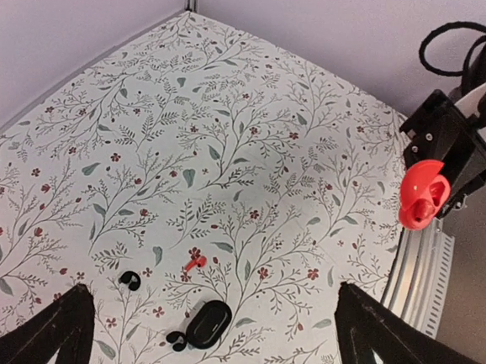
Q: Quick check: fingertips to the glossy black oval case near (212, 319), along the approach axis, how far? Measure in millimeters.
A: 130 mm
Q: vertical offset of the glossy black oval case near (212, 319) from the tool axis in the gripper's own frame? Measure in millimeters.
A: down 216 mm
